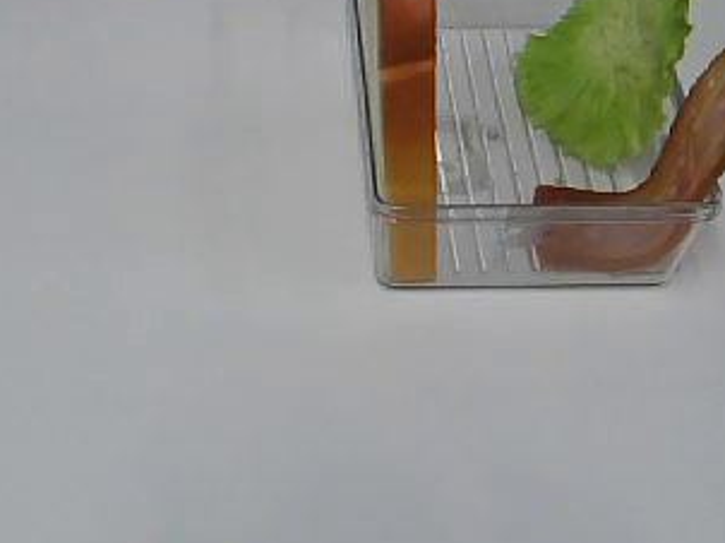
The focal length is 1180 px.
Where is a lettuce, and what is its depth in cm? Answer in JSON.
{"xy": [596, 75], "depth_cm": 54.4}
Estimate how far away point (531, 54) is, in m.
0.568
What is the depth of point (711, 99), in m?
0.458
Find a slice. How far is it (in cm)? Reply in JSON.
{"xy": [404, 8], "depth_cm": 40.6}
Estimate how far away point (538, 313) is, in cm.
47.6
